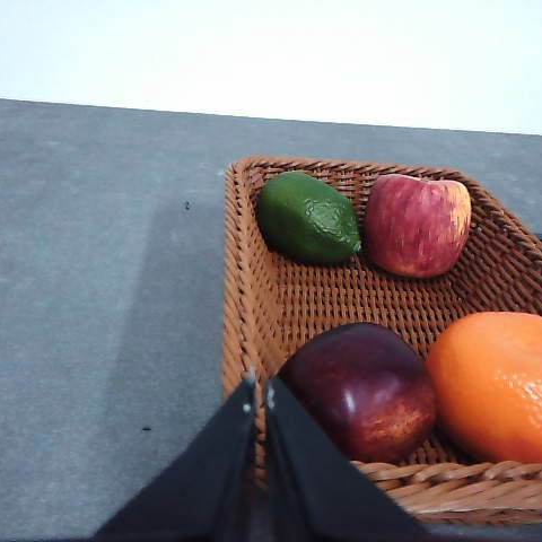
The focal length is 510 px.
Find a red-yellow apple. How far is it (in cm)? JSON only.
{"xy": [417, 224], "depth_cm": 33.1}
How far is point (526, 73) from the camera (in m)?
0.699
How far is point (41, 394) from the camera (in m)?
0.269
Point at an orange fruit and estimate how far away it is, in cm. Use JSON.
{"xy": [518, 385], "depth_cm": 20.7}
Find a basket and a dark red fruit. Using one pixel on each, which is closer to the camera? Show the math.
Basket: at (342, 298), depth ~ 34.3 cm
Dark red fruit: at (364, 391), depth ~ 19.7 cm
Compare the depths: 19.7 < 34.3
Answer: dark red fruit
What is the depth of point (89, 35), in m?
0.646
